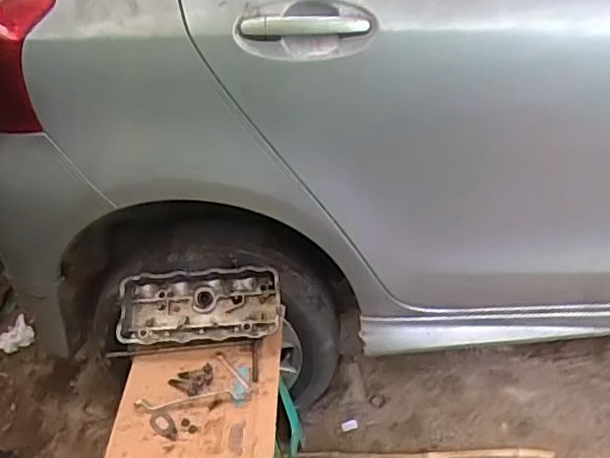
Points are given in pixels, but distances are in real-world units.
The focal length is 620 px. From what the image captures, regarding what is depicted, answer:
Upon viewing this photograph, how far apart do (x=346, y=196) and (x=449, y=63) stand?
29.7 centimetres

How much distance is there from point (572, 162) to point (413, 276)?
39.5 cm

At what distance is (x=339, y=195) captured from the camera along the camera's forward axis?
1158 millimetres

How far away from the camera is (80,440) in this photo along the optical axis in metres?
1.557

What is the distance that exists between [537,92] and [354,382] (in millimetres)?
807

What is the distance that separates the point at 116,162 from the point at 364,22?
0.479 m

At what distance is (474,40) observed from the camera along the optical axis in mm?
1024

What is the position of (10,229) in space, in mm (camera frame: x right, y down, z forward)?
(-605, 1, 1270)

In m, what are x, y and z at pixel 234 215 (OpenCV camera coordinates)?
(-0.153, -0.030, 1.348)

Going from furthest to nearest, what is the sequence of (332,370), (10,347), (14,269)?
(10,347), (332,370), (14,269)

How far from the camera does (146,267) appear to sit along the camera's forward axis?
1.271 meters

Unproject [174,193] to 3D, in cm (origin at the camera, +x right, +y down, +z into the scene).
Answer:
(-23.7, -6.5, 112.1)

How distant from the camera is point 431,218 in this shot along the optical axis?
4.042ft

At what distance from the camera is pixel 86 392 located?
1634 mm

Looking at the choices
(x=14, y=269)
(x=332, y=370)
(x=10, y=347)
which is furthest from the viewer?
(x=10, y=347)

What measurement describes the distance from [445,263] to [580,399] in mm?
637

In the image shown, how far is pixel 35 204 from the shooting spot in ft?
3.962

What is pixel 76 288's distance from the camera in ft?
6.085

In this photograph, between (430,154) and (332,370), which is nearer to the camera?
(430,154)

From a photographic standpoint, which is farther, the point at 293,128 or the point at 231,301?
the point at 231,301

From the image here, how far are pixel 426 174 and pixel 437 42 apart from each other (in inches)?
10.69

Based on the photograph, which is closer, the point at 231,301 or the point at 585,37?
the point at 585,37

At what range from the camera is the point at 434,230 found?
4.065 feet
